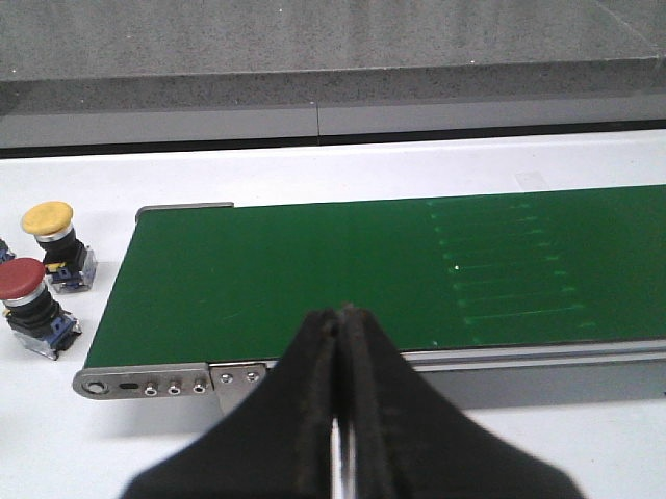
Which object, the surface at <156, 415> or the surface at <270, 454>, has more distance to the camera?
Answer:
the surface at <156, 415>
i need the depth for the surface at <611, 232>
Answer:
38.6 cm
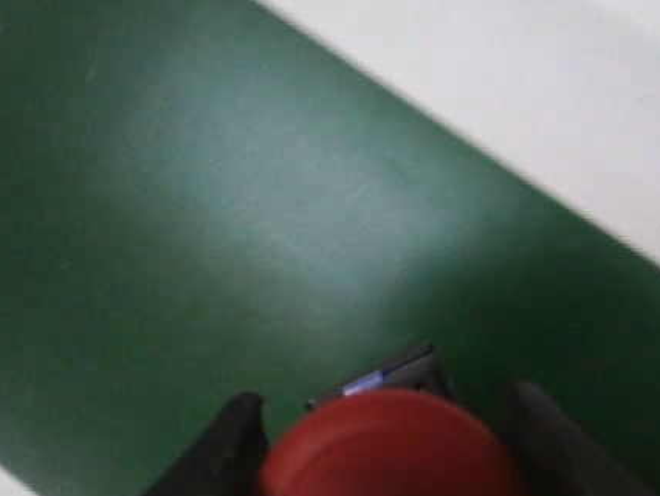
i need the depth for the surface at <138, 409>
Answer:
22.0 cm
